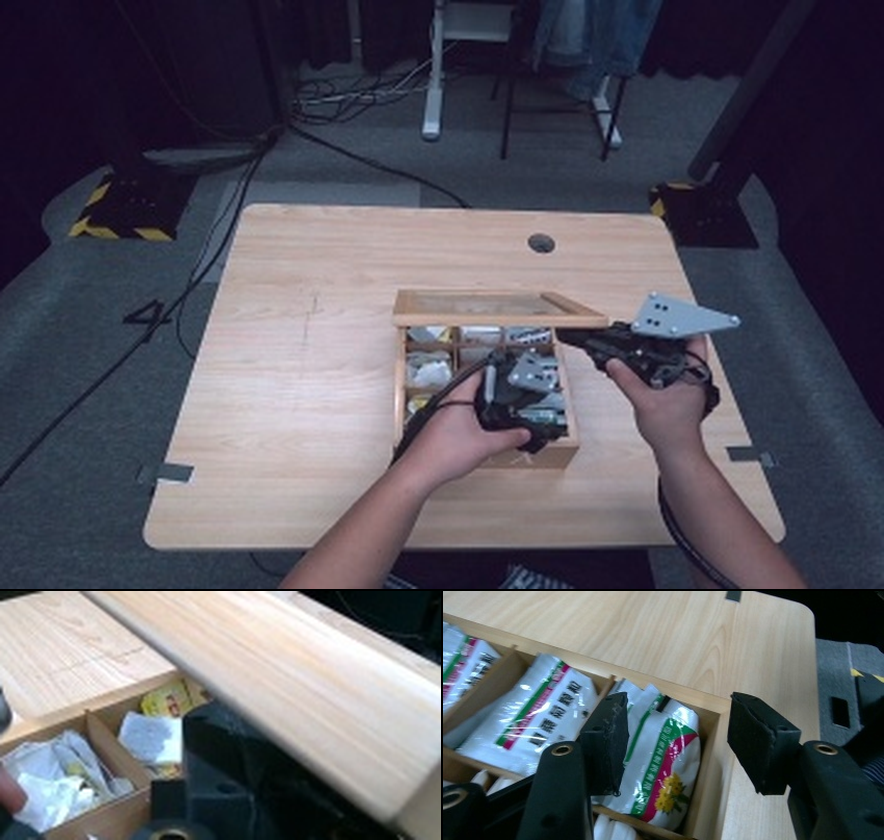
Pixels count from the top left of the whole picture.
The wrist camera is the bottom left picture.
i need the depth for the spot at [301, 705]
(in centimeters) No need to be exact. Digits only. 6
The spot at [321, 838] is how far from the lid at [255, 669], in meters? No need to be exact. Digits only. 0.02
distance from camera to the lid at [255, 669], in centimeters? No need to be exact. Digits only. 7
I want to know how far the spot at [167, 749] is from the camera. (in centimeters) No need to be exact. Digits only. 32
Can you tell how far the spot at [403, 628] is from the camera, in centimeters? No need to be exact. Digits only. 174
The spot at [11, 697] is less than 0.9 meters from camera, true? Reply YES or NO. YES
